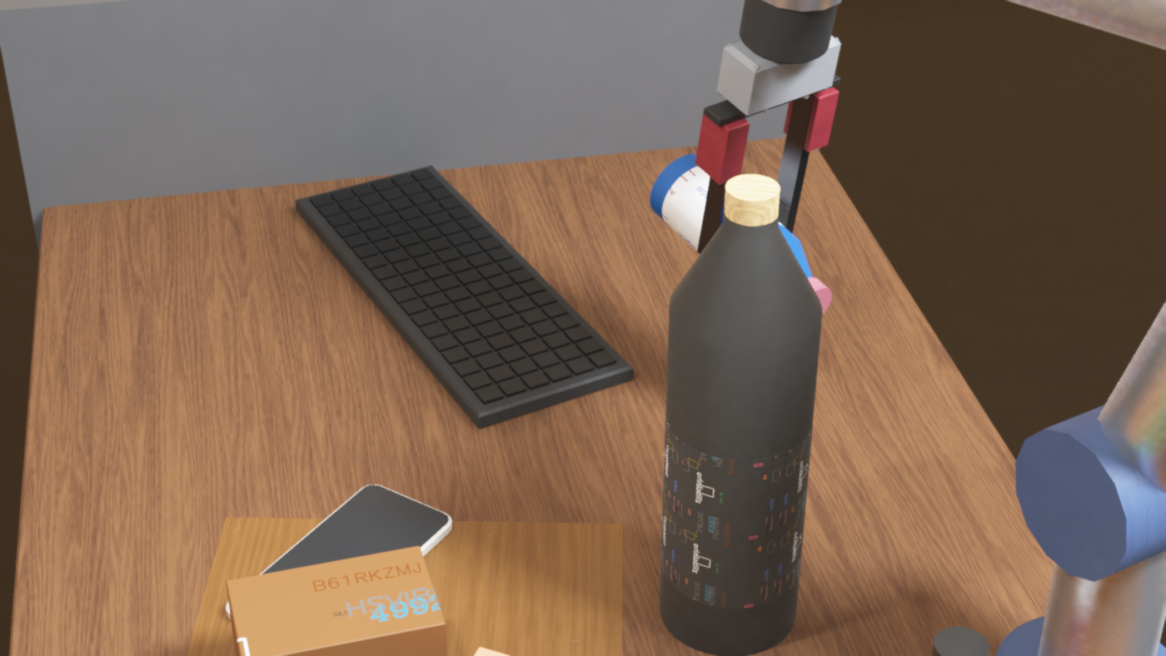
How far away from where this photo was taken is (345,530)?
1.27m

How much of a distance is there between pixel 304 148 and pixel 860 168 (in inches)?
61.50

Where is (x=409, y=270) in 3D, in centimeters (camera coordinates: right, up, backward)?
(-14.0, 4.6, -152.5)

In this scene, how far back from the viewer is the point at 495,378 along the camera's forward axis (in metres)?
1.40

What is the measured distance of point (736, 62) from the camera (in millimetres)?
1205

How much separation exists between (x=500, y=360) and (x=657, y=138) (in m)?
0.39

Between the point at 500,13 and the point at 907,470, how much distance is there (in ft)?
1.83

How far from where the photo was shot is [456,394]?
4.576 feet

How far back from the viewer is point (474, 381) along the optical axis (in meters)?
1.40

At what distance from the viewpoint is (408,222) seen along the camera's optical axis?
1588 millimetres

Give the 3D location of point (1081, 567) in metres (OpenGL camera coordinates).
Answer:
(0.270, -0.130, -1.024)

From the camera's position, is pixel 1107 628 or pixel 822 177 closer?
pixel 1107 628

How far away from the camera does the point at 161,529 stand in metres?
1.28

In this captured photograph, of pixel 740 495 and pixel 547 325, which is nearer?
pixel 740 495

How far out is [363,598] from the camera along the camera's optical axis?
1106 mm

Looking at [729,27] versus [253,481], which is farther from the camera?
[729,27]

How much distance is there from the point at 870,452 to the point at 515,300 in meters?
0.31
